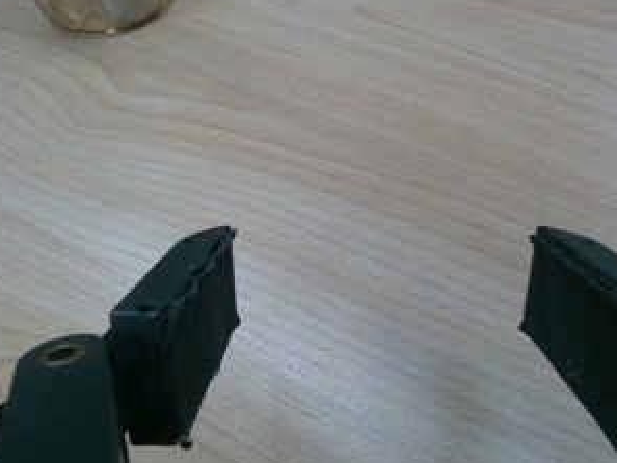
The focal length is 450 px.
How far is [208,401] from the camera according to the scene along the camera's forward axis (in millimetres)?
138

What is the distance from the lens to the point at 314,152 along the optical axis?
0.616 feet

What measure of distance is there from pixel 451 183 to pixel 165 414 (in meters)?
0.137

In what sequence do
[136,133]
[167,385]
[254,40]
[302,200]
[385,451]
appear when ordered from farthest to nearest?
[254,40] > [136,133] > [302,200] > [385,451] > [167,385]

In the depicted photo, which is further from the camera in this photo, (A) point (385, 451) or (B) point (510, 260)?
(B) point (510, 260)

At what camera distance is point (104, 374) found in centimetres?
6.3

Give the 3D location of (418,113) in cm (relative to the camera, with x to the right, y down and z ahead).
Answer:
(4.9, -5.2, 19.5)

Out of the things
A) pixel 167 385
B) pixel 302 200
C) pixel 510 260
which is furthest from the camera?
pixel 302 200

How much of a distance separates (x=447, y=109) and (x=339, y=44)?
6.8 cm

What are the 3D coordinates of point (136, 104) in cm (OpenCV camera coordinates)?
(-7.8, -5.8, 21.2)

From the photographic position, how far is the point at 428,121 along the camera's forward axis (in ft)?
0.631

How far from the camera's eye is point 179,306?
0.233 feet

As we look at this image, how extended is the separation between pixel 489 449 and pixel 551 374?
0.100 feet

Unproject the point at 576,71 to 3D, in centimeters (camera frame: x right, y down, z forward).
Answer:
(12.7, -7.6, 20.2)

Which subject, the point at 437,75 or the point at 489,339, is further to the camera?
the point at 437,75

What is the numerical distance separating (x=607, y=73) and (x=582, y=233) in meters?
0.096

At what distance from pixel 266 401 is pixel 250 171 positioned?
0.296 feet

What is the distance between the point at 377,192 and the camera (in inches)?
6.87

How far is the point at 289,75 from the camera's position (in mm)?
215

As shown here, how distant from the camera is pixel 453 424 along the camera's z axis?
12.8 centimetres

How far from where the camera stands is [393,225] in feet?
0.544

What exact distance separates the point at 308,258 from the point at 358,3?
16.0cm

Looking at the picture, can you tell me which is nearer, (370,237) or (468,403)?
(468,403)
